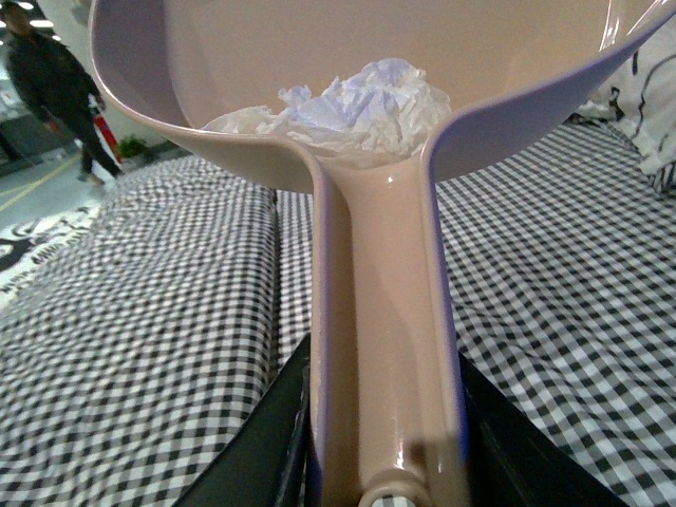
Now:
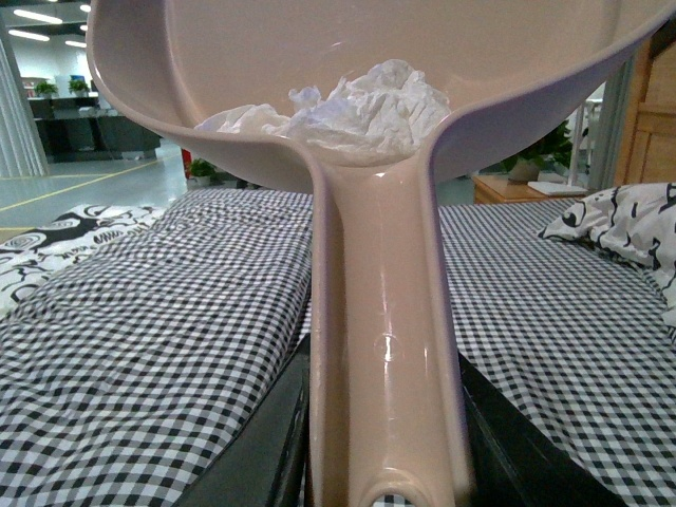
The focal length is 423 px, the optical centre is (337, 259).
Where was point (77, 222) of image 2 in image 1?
[9, 247]
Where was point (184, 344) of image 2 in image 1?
[159, 351]
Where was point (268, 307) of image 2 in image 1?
[238, 281]
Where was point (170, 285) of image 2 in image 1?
[126, 289]
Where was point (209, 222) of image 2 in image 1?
[150, 205]
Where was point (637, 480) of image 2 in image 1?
[661, 343]
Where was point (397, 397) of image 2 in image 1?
moved
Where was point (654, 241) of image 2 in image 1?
[614, 88]
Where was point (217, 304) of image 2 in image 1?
[182, 295]
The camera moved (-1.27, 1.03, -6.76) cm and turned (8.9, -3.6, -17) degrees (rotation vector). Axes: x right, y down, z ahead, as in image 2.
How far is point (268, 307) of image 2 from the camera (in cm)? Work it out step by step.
Same point in image 1: (238, 281)
Lens distortion: small
Corrected for the turn = (238, 281) rotated by (-8.9, 3.6, 17) degrees = (252, 320)
Disparity in x = 252 - 268 = -16 px
Pixels from centre = 252 - 337 = -85 px
Depth = (focal length * move right - pixels from centre * move ahead) / disparity = (423 * (-1.27) - (-85) * (-6.76)) / (-16) = (-537.21 - 574.6) / (-16) = -1111.81 / (-16) = 69.5 cm
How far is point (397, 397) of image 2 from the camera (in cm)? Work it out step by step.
Same point in image 1: it moved, so can't triangulate
Estimated depth ≈ 8.2 cm
